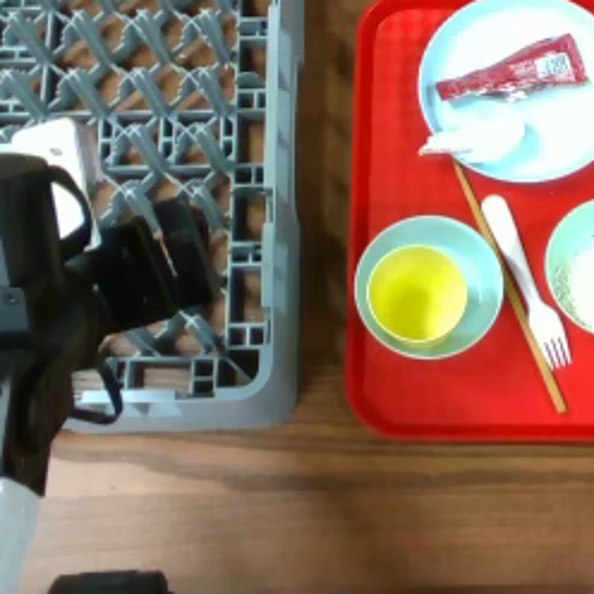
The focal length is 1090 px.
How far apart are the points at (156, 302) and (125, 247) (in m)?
0.04
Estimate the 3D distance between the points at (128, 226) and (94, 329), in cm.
6.7
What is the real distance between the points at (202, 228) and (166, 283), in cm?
8.2
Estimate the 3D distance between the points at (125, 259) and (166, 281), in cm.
2.7
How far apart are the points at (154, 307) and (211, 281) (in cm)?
3.8
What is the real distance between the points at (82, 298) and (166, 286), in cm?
6.1
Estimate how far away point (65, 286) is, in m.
0.59
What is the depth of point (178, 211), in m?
0.66
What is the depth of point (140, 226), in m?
0.64
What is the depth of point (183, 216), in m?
0.66
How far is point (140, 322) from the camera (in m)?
0.66
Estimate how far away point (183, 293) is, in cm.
67.1
